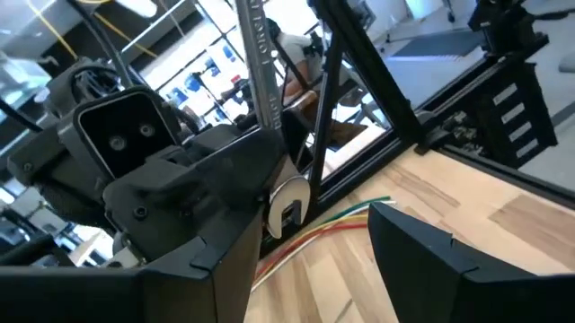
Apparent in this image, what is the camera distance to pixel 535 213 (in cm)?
29.2

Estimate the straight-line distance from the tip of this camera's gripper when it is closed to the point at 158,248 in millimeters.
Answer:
72

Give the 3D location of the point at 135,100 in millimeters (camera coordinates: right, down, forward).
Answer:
(-91, -37, 169)

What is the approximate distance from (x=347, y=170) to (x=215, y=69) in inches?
141.99

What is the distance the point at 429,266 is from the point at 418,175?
42.0 cm

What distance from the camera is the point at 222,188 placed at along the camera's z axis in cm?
11.1

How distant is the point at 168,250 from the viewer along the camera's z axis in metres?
0.128

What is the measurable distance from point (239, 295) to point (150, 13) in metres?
4.257

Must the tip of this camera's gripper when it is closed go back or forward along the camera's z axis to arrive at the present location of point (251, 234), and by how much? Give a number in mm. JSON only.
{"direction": "back", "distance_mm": 25}

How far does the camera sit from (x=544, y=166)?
1.264 metres

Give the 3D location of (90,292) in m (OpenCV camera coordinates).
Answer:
(-0.024, 0.016, 0.035)

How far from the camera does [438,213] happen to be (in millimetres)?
370

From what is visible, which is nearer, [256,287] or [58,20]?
[256,287]

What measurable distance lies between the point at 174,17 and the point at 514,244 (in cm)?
419.9

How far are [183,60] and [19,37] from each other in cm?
167.6

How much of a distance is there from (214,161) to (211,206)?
0.068 feet

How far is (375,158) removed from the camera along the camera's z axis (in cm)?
53.7

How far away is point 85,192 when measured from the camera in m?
0.200

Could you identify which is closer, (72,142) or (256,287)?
(72,142)

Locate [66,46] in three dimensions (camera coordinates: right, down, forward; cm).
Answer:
(-284.5, -150.0, 364.7)

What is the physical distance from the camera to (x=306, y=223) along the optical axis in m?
0.532

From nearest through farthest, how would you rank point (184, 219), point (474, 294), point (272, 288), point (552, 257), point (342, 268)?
point (474, 294)
point (184, 219)
point (552, 257)
point (342, 268)
point (272, 288)

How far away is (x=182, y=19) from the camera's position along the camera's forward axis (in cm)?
362.7

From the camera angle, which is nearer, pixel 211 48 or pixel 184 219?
pixel 184 219

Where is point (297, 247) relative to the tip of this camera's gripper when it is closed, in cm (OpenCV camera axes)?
(0.3, 12.3, 39.0)

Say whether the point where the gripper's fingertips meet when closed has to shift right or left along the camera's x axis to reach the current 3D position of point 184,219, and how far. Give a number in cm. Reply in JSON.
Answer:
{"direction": "left", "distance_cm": 5.8}

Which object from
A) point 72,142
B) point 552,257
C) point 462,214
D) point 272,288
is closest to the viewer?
point 72,142
